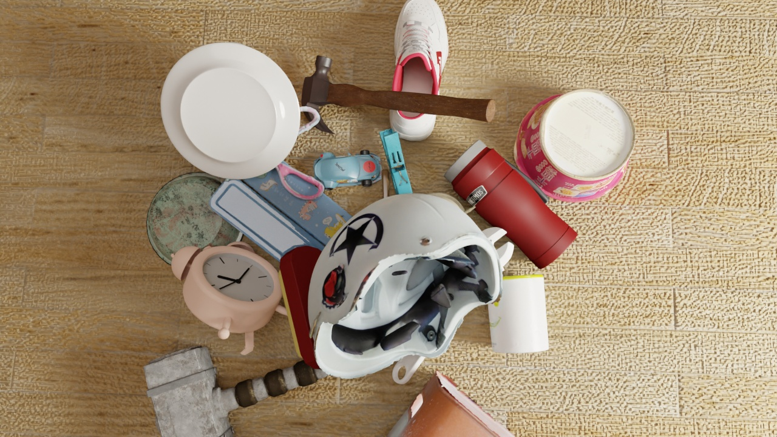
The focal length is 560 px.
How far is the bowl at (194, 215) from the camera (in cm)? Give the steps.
Edge pixels: (157, 254), (236, 228)
Actual size across the view ~ 12.8 cm
Apparent size = sqrt((236 - 157)**2 + (254 - 228)**2) = 83 px
Distance = focal length * actual size / apparent size = 560 * 12.8 / 83 = 86.4 cm
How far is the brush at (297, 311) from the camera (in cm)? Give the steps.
Edge pixels: (308, 245), (306, 363)
Actual size across the view ~ 16.6 cm
Apparent size = sqrt((308 - 306)**2 + (363 - 245)**2) = 118 px
Distance = focal length * actual size / apparent size = 560 * 16.6 / 118 = 78.8 cm
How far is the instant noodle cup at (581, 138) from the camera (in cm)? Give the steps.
Edge pixels: (514, 144), (634, 144)
Actual size across the view ~ 18.1 cm
Apparent size = 634 - 514 = 120 px
Distance = focal length * actual size / apparent size = 560 * 18.1 / 120 = 84.5 cm
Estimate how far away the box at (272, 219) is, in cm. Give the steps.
Edge pixels: (231, 180), (320, 249)
Actual size across the view ~ 17.1 cm
Apparent size = sqrt((320 - 231)**2 + (249 - 180)**2) = 113 px
Distance = focal length * actual size / apparent size = 560 * 17.1 / 113 = 84.7 cm
